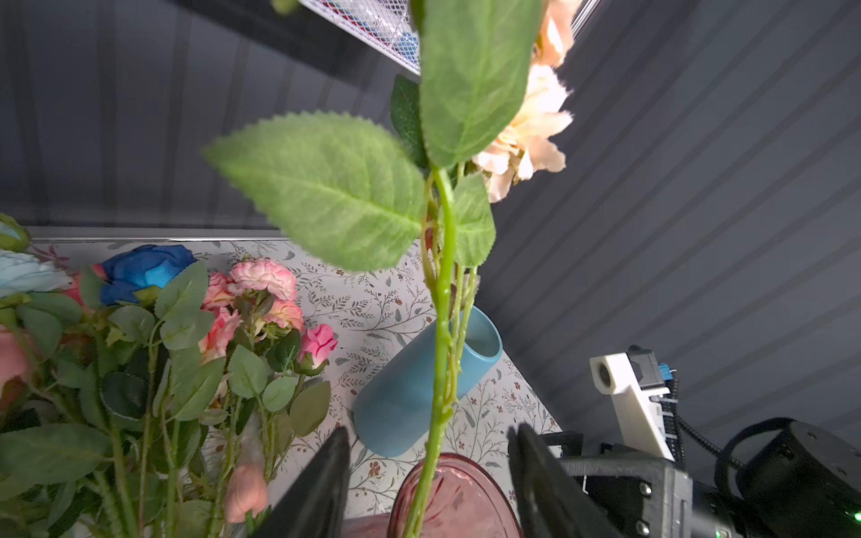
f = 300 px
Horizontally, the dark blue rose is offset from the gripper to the left.
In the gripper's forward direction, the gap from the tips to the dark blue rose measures 16.3 centimetres.
